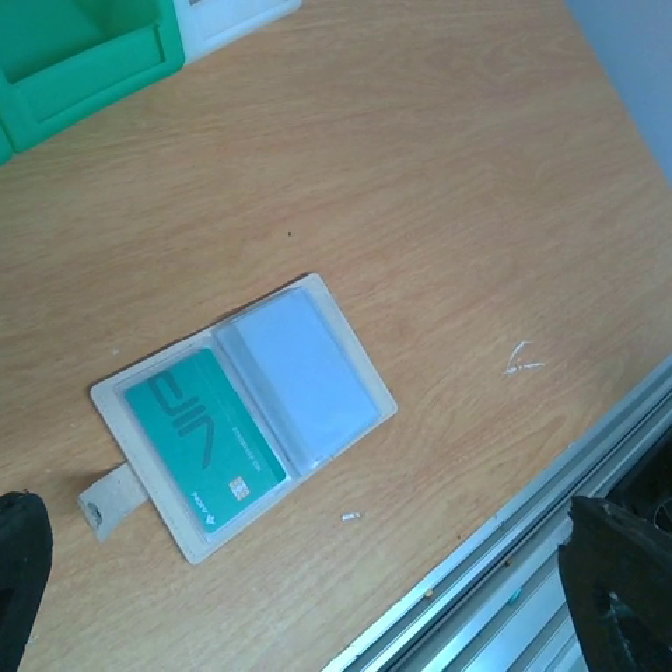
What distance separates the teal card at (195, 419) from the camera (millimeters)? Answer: 293
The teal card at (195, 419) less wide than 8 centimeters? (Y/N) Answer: Y.
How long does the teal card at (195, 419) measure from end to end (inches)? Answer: 3.3
